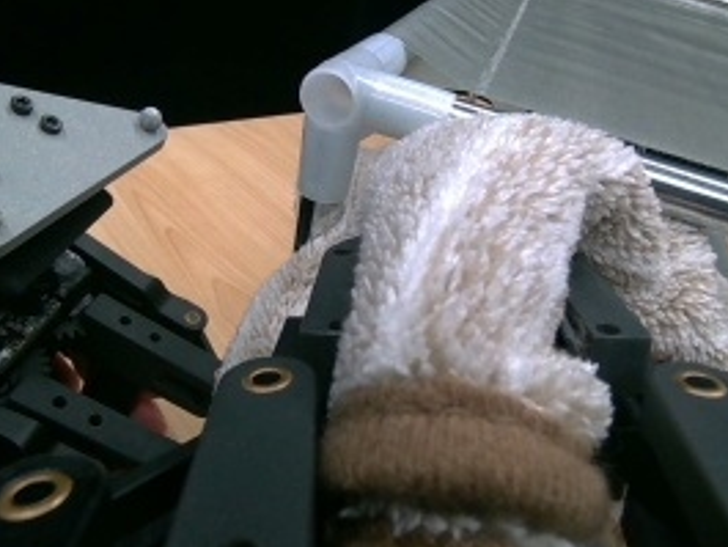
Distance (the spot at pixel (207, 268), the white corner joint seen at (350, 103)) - 281 millimetres
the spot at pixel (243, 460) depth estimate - 63 millimetres
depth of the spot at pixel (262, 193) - 450 millimetres
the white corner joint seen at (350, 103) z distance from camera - 105 millimetres
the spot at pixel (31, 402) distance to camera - 156 millimetres
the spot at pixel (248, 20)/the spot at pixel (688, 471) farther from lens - The spot at pixel (248, 20)
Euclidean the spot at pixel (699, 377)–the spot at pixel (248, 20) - 1267 millimetres
